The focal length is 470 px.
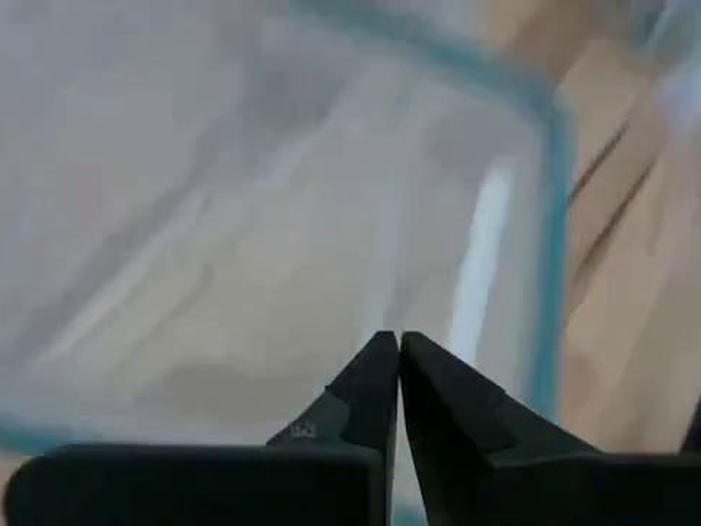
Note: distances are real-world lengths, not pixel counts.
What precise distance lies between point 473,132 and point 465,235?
2.89 inches

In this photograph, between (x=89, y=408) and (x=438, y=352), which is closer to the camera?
(x=438, y=352)

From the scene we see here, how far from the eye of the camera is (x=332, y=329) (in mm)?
239

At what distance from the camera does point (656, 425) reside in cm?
29.1

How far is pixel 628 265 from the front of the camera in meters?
0.320

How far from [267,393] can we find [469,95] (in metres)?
0.228

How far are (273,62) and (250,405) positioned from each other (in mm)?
188

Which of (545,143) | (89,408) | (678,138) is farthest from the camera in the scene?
(678,138)

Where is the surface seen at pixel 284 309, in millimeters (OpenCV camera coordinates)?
(-33, 23, 234)

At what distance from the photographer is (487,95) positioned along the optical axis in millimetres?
319

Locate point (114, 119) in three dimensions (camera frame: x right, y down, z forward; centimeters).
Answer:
(-11.6, -7.1, 22.9)

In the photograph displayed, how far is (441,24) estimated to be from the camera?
0.324 meters

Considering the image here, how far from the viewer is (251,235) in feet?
0.779

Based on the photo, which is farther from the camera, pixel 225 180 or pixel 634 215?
pixel 634 215

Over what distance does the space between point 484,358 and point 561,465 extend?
0.239 meters

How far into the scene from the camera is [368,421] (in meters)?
0.064

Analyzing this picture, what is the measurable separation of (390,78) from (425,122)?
3.5 cm

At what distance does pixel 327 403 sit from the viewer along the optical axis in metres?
0.068

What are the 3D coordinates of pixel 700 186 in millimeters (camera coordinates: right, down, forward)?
(269, -59, 367)

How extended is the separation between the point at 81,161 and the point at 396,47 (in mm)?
200

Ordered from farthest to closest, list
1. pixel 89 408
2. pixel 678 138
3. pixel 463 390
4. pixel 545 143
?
pixel 678 138 > pixel 545 143 > pixel 89 408 > pixel 463 390

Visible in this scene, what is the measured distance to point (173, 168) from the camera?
0.232 meters

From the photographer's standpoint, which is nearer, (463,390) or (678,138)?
(463,390)
